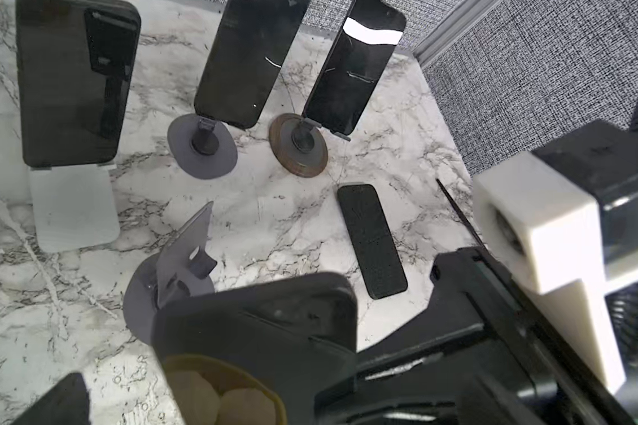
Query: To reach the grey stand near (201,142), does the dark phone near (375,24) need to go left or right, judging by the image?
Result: Left
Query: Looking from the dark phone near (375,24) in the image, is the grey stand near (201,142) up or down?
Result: Down
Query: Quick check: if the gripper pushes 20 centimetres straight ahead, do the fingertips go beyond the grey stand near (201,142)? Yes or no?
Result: No
